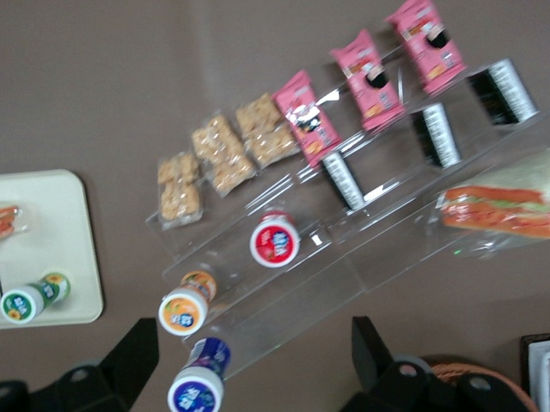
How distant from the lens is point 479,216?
1.113 ft

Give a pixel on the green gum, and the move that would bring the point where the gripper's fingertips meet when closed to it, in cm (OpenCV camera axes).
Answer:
(30, 296), offset (-36.3, 8.2, 33.7)

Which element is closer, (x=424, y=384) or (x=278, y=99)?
(x=424, y=384)

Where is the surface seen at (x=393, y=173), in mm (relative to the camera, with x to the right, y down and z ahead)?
(182, -52, 526)

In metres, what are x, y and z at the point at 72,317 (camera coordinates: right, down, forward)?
(-0.365, 0.196, 0.580)

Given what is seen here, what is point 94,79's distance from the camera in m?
0.525

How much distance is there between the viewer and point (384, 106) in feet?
1.484

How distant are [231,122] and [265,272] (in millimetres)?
251

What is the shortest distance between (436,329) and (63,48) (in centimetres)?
76.8

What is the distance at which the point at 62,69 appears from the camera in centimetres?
52.5

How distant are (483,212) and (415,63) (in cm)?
23.5

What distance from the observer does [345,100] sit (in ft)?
1.683

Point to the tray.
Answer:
[51,223]

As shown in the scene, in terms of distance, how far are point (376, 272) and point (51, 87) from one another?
2.004 ft

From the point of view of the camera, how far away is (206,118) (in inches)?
20.75

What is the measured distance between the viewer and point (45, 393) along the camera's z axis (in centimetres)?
9.6

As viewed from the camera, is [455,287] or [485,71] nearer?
[485,71]

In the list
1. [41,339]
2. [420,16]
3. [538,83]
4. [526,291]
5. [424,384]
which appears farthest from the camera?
[41,339]

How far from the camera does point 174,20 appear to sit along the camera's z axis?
50.8 cm
